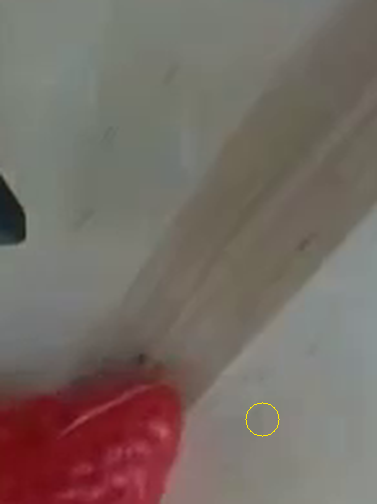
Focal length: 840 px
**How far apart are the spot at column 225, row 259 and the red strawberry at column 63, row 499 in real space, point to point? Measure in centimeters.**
3.9

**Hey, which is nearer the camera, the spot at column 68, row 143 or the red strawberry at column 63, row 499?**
red strawberry at column 63, row 499

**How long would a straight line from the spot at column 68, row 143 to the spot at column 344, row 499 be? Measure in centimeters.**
6.3

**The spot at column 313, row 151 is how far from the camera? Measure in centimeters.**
11.0

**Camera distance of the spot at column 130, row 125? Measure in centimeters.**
11.8

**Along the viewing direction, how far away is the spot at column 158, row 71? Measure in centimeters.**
11.6

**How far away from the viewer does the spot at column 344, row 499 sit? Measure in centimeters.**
11.3

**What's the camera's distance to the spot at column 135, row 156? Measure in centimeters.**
11.8

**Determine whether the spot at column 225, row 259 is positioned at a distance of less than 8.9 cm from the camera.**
Nope.

